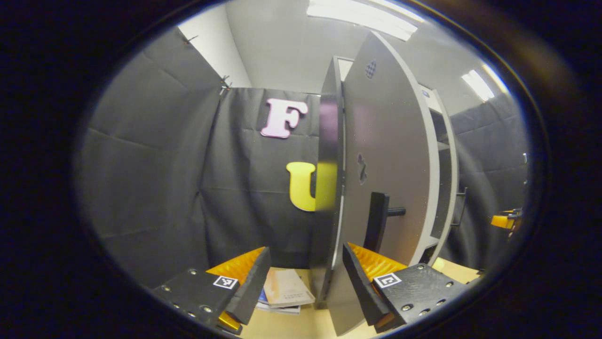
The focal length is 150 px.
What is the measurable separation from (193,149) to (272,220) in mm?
612

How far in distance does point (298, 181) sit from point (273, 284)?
2.068 ft

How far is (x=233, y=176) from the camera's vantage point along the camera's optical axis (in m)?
0.759

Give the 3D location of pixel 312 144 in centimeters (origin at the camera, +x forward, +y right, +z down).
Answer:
(90.8, 7.1, -19.0)

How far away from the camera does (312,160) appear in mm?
888

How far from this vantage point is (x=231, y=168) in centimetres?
76.5

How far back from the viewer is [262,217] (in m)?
0.764

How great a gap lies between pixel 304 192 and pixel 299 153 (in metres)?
0.257

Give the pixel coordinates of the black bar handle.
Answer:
(377,221)

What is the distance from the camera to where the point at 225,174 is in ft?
2.451

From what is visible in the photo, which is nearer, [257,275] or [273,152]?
[257,275]

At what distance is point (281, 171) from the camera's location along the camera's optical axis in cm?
83.6

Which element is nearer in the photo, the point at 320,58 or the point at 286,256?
the point at 286,256

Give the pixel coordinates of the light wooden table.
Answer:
(301, 325)

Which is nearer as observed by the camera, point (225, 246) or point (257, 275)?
point (257, 275)

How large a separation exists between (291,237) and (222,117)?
92.3 cm

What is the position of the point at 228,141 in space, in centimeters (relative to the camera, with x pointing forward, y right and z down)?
(78.6, -42.2, -20.5)

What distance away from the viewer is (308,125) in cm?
92.5

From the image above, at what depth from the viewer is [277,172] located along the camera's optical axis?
0.829m
